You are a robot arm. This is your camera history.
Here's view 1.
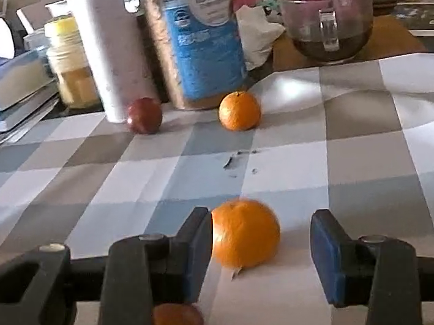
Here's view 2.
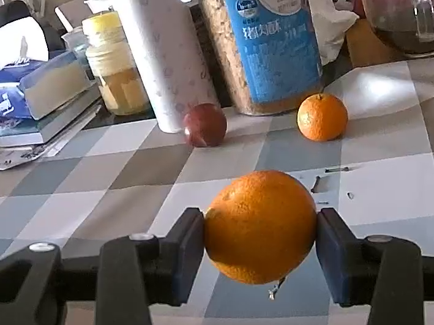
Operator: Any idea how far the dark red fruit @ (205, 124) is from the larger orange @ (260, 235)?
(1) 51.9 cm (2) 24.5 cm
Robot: 2
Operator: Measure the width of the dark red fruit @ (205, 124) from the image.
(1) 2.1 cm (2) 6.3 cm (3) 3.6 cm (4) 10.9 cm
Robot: 3
